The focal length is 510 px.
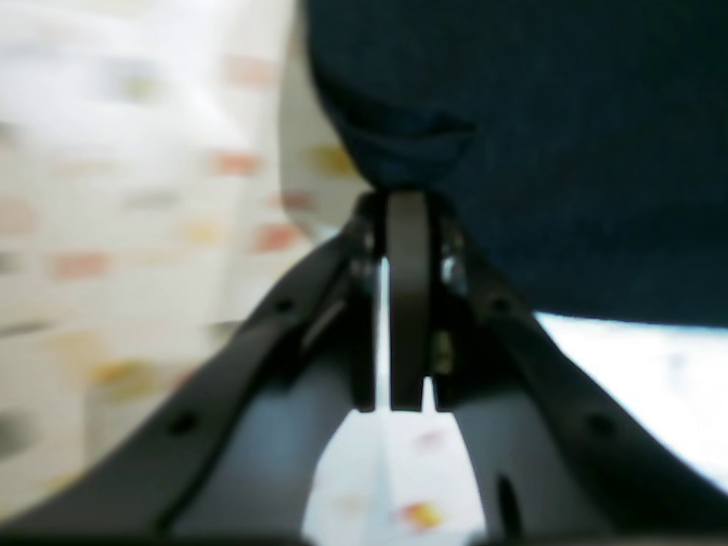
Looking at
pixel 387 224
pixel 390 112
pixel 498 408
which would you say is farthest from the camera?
pixel 390 112

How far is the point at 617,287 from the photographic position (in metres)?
0.155

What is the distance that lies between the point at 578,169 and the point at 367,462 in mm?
111

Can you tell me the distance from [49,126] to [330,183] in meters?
0.084

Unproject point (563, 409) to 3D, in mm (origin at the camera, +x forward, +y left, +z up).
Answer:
(64, -25, -17)

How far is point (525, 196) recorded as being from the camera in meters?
0.152

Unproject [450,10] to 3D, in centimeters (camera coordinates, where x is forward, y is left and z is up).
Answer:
(15.2, -2.7, 8.0)

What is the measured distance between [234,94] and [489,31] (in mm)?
80

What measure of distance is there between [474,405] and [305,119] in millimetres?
101

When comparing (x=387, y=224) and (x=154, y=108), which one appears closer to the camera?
(x=387, y=224)

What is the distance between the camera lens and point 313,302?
8.7cm

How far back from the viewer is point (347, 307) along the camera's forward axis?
0.092 metres

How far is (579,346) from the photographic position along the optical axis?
0.515 feet

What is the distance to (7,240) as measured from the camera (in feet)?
0.516

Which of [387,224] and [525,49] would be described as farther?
[525,49]

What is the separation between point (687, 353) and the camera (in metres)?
0.159

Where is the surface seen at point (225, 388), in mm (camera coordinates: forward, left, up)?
(70, 18, -15)

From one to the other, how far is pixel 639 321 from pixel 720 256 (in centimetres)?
3.3

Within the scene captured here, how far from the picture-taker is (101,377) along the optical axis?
6.25 inches

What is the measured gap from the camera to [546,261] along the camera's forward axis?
0.153 meters

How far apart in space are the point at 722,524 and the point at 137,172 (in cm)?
15.8

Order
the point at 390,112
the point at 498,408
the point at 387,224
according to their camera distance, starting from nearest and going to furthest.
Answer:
1. the point at 498,408
2. the point at 387,224
3. the point at 390,112
